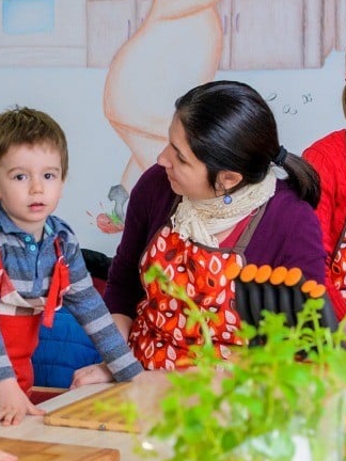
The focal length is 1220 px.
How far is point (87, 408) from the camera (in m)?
2.158
